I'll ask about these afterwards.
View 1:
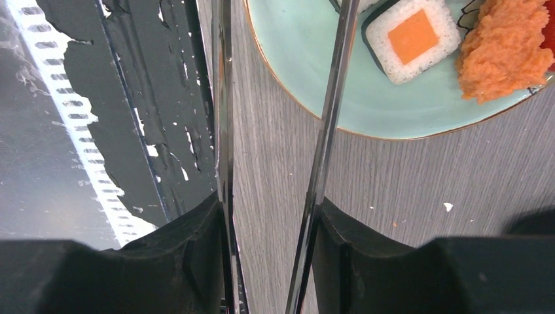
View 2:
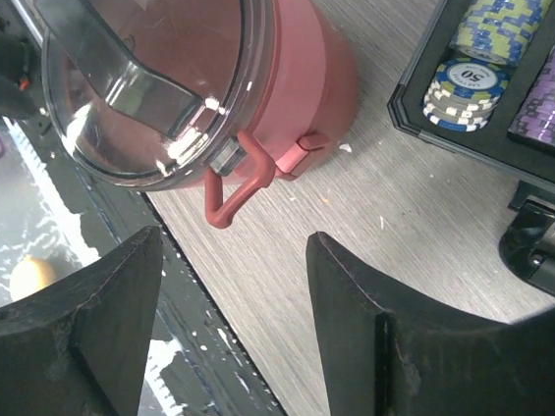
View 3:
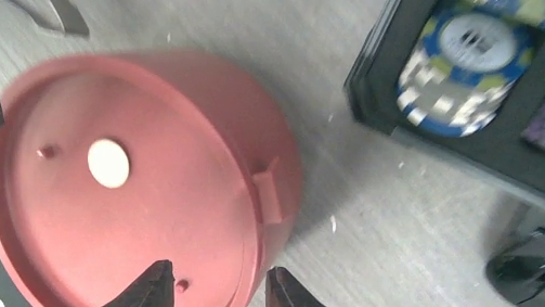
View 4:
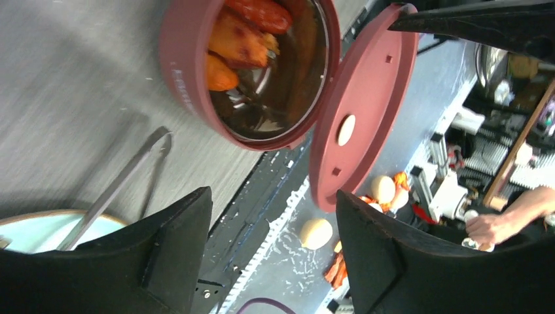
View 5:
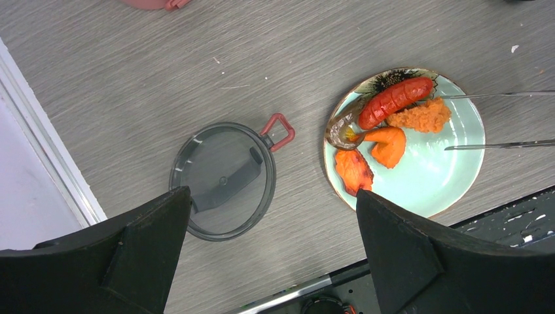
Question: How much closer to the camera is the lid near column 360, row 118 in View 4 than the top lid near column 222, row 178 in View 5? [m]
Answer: 0.188 m

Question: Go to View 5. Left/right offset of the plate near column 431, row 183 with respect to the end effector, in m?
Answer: 0.208 m right

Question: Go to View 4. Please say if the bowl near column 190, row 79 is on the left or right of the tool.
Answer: Left

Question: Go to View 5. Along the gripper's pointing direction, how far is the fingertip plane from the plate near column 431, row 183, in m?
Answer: 0.133 m

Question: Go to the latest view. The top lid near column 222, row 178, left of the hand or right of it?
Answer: Left

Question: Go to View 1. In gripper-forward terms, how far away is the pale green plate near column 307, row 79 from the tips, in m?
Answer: 0.075 m

